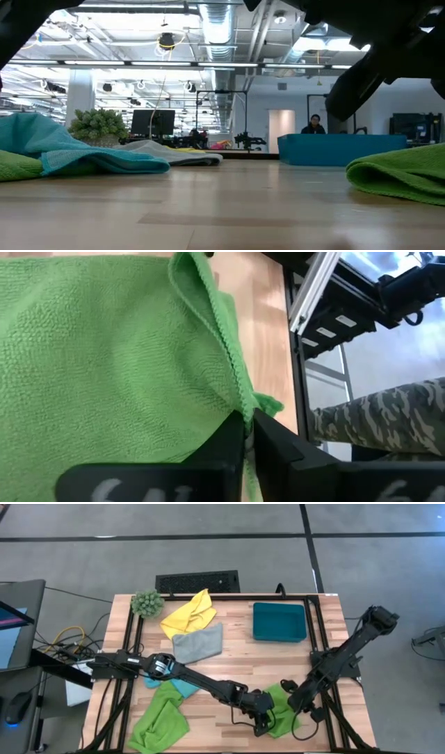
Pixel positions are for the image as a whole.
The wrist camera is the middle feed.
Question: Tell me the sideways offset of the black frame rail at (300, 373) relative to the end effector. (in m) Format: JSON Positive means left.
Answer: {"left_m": -0.075}

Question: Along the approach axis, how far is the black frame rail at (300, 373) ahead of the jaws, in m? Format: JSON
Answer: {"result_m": 0.146}

